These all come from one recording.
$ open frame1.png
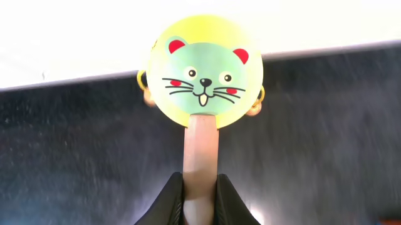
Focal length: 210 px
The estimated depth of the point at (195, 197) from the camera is 82 millimeters.
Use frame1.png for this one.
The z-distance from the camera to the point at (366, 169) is 222 millimeters.
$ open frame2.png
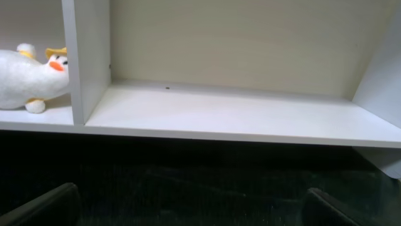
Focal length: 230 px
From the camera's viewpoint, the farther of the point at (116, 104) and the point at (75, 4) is the point at (116, 104).
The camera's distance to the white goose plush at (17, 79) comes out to 275 millimeters.
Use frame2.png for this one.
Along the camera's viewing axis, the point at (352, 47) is 503 millimeters out.
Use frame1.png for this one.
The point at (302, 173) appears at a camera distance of 224 millimeters.
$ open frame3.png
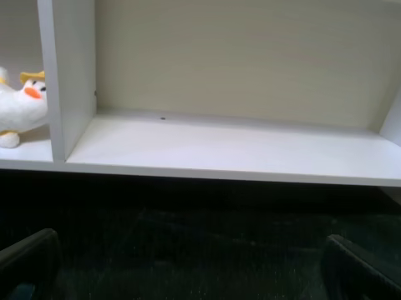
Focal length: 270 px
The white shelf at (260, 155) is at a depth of 381 millimeters.
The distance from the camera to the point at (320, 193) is 438 millimeters.
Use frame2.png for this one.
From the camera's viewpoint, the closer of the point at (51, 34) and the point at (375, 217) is the point at (375, 217).
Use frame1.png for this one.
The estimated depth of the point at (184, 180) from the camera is 85 millimeters.
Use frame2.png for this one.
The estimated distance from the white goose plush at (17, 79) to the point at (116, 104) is 128 millimeters.
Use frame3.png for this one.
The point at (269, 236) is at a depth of 341 millimeters.
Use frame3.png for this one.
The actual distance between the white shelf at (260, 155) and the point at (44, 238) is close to 324 millimeters.
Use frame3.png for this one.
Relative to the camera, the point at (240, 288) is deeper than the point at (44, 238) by 186 millimeters.
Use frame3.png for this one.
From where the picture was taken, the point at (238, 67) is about 475 millimeters away.
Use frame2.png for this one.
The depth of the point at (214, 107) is 402 millimeters.
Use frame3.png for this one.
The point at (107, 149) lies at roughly 333 millimeters from the camera.
